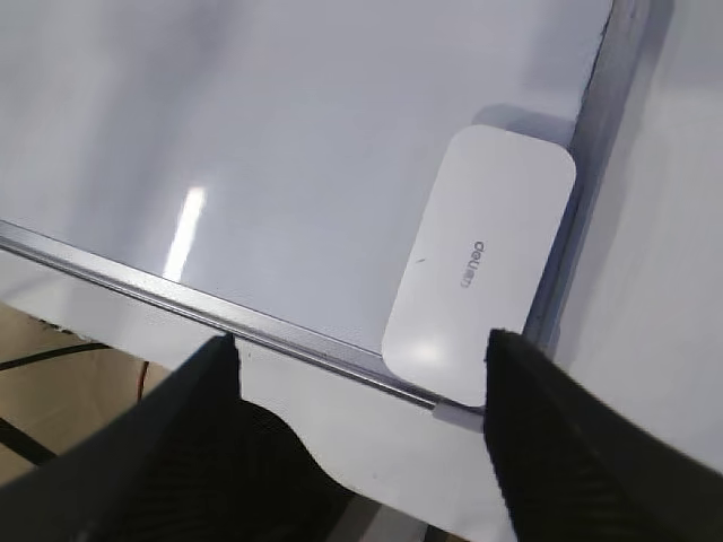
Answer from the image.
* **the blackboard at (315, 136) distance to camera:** 31.8 cm
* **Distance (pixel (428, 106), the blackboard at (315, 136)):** 6.6 cm
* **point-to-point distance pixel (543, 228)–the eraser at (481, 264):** 3.2 cm
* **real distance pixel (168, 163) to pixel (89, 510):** 30.8 cm
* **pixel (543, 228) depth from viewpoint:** 24.9 cm
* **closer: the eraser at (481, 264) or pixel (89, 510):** pixel (89, 510)
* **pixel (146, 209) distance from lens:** 34.7 cm
